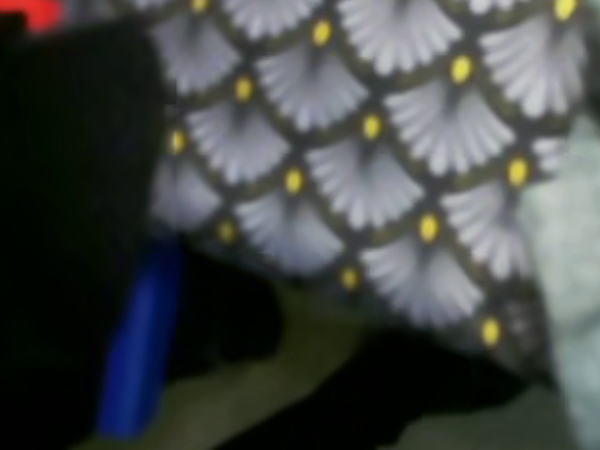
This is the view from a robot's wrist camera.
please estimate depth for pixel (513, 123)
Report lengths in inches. Roughly 7.2 inches from the viewpoint.
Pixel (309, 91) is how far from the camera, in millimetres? Estimated at 213 millimetres.
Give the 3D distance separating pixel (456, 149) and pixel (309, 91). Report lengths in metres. Approximately 0.043 metres.
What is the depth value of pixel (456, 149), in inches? I'd say 7.6 inches.
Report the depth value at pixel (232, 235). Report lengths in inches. That's 9.3 inches.
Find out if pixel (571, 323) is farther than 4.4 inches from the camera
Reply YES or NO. YES
